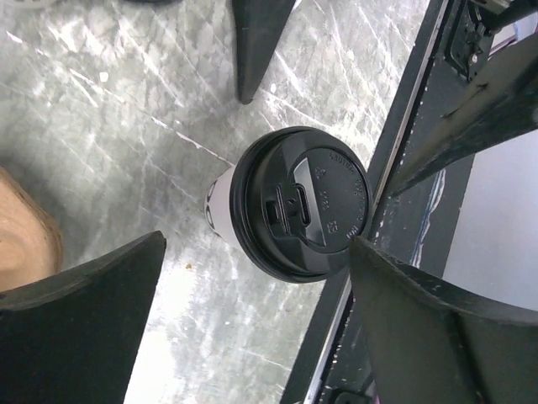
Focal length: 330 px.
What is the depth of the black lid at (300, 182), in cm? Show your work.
Physical size ≈ 8.4 cm
Opposite edges: (300, 127), (300, 281)
Apparent size = 281 - 127 = 154 px
Distance from the camera = focal length · physical size / apparent size = 330 · 8.4 / 154 = 18.0 cm
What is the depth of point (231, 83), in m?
0.289
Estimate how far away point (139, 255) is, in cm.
12.2
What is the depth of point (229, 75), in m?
0.288
